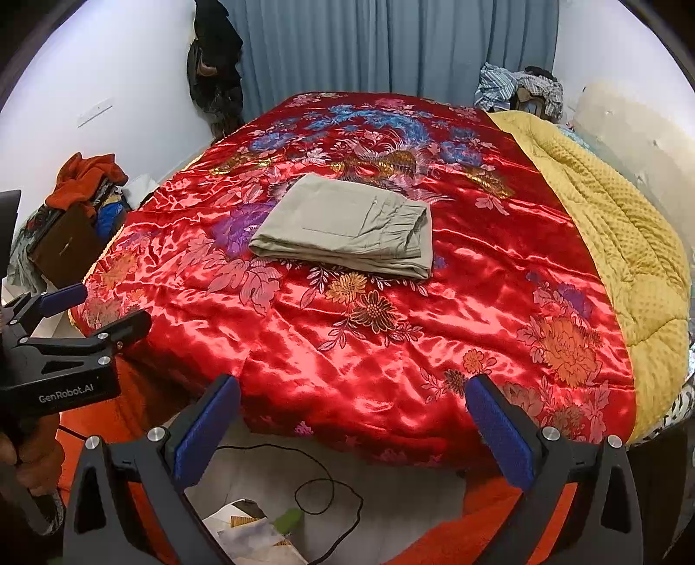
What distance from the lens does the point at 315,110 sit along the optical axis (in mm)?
1053

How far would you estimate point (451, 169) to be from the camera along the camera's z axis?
2.182 feet

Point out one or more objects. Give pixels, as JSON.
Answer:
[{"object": "thin black cable", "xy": [321, 491]}, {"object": "yellow blanket", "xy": [616, 226]}]

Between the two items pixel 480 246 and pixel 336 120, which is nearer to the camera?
pixel 480 246

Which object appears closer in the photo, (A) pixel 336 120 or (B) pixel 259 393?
(B) pixel 259 393

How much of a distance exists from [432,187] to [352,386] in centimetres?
51.9

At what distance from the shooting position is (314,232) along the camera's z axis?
1.416ft

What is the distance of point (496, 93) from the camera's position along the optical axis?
1.382 meters

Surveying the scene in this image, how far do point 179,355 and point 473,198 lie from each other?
70.0 cm

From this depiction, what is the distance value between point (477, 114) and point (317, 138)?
0.972 m

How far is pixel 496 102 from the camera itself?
4.677ft

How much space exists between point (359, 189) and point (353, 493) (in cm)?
81.6

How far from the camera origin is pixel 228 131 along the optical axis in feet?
6.588

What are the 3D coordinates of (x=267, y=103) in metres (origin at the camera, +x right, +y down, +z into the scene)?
(-0.793, -1.854, 1.961)

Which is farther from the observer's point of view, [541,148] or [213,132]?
[213,132]

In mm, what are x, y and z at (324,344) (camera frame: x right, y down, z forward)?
(-35, 65, 353)

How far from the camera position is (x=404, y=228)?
0.434m

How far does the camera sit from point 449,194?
0.586m
